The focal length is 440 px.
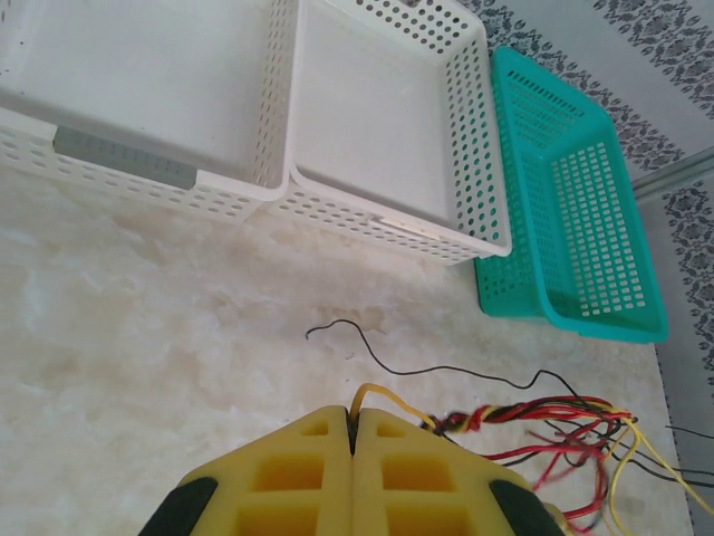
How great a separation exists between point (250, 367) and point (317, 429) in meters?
0.285

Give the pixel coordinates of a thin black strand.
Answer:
(398,373)

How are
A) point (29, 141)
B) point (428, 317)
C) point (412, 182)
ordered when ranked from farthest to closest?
point (412, 182) → point (428, 317) → point (29, 141)

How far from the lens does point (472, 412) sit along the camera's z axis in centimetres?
46.8

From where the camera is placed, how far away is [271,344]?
369 mm

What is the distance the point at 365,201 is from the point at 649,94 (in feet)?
1.984

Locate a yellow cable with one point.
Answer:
(384, 391)

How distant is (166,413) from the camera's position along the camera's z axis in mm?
311

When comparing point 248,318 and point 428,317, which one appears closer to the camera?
point 248,318

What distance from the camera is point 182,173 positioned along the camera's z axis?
286 mm

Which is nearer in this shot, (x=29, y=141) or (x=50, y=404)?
(x=29, y=141)

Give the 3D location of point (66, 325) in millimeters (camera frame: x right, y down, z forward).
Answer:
(-191, 36, 294)

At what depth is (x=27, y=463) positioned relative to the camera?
26.2 cm

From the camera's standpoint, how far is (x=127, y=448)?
0.957 feet

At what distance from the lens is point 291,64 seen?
1.214 feet

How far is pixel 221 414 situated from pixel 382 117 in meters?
0.376

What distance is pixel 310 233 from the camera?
16.68 inches

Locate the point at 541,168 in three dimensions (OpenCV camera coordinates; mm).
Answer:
(304, -164, 691)

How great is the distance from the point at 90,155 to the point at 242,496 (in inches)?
10.62
